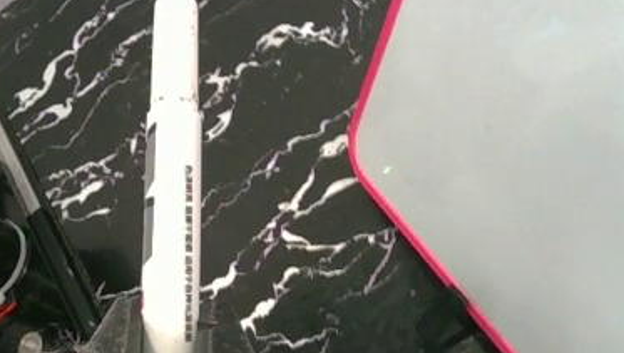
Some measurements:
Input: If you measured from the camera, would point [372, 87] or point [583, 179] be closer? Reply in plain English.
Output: Depth-wise, of point [372, 87] and point [583, 179], the nearer is point [583, 179].
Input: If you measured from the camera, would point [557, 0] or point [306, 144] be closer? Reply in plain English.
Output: Depth-wise, of point [557, 0] and point [306, 144], the nearer is point [557, 0].
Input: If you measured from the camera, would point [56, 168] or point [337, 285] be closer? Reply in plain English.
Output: Depth-wise, of point [56, 168] and point [337, 285], the nearer is point [337, 285].
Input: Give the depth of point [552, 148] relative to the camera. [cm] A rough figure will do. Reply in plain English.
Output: As far as I can tell, point [552, 148] is 31 centimetres from the camera.
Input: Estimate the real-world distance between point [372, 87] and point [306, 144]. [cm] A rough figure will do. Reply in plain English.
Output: Measured point to point, point [372, 87] and point [306, 144] are 8 centimetres apart.
